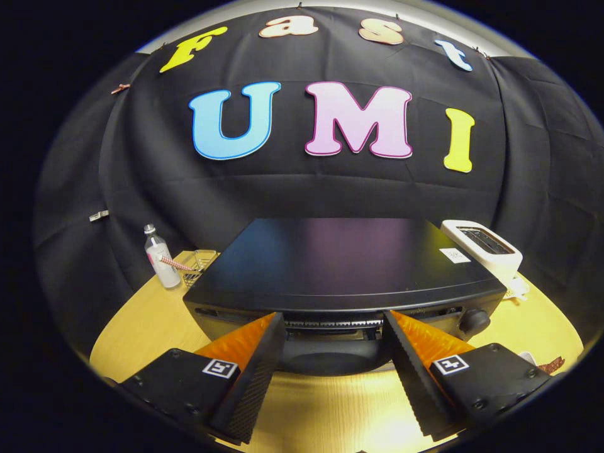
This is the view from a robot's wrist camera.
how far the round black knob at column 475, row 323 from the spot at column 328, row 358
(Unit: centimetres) 15.7
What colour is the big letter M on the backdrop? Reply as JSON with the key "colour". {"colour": "pink"}
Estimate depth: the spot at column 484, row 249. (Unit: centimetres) 26.4
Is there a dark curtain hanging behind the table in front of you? Yes, there is.
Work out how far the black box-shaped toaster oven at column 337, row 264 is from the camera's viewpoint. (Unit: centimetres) 19.7
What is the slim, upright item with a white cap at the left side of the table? It is a small bottle.
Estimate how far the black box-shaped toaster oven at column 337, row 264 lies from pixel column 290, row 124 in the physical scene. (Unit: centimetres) 56.5
